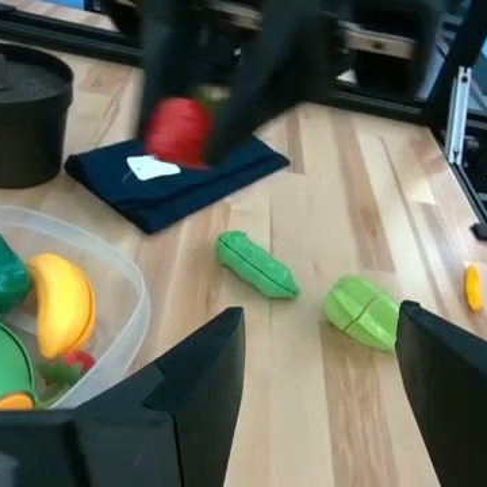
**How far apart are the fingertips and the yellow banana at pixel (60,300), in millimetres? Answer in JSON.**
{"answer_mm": 246}

